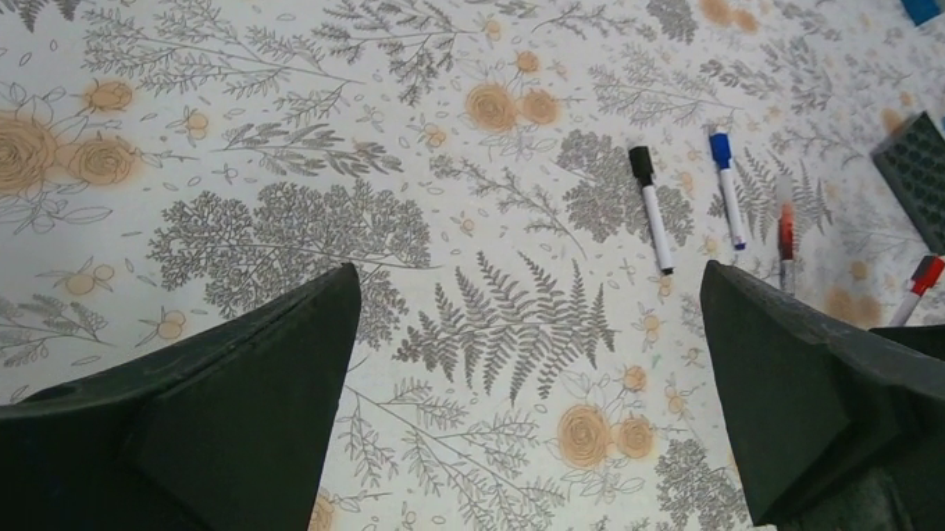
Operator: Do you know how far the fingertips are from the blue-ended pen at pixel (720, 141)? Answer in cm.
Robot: ~41.5 centimetres.
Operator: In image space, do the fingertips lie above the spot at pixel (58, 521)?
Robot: Yes.
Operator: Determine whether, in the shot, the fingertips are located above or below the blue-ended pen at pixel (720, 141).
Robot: Below.
